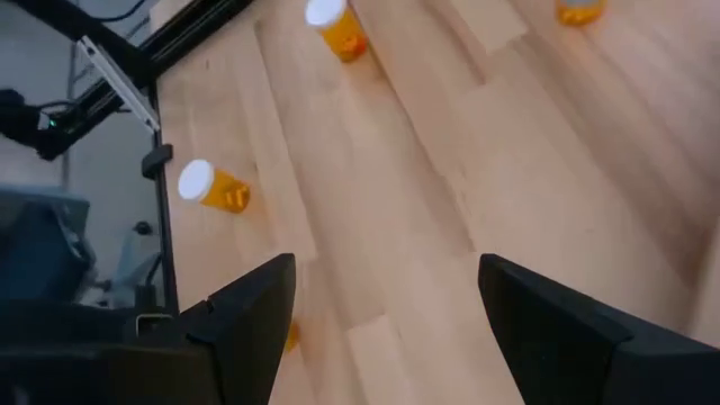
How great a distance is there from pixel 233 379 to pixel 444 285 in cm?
25.9

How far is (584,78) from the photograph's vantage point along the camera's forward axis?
30.3 cm

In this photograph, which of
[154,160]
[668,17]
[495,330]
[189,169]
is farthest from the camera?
[154,160]

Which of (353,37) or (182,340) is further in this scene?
(353,37)

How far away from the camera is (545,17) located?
1.096 feet

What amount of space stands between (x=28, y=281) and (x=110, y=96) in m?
0.95

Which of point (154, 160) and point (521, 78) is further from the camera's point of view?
point (154, 160)

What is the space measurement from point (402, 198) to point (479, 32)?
0.607 ft

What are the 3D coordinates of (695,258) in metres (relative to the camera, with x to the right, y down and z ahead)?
(0.224, 0.035, 0.237)

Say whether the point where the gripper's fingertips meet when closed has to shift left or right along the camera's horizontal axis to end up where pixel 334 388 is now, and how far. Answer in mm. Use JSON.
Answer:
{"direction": "left", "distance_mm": 29}

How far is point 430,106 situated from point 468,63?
0.181 feet

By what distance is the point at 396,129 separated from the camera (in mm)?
367

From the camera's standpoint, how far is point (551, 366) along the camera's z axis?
0.242ft

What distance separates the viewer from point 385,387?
0.977ft

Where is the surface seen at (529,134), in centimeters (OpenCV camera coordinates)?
(14.8, -6.0, 30.9)

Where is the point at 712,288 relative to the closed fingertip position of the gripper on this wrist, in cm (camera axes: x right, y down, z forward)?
(18.4, 2.7, 8.7)

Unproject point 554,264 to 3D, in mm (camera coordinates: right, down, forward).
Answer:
(149, 45, 272)

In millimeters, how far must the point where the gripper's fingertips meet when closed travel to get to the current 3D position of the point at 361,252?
236

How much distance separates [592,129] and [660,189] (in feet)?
0.21

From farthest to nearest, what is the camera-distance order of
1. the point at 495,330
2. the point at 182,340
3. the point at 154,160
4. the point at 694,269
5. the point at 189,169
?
the point at 154,160, the point at 189,169, the point at 694,269, the point at 495,330, the point at 182,340

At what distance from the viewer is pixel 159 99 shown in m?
0.58

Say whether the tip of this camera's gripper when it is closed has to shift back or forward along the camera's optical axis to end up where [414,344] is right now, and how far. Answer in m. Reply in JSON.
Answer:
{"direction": "forward", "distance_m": 0.189}

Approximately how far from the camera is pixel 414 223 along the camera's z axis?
330mm

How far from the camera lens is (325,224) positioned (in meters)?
0.37

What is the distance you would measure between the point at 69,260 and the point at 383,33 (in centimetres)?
127.2

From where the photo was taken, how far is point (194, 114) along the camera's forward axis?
1.726 feet

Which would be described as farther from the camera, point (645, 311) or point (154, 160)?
point (154, 160)
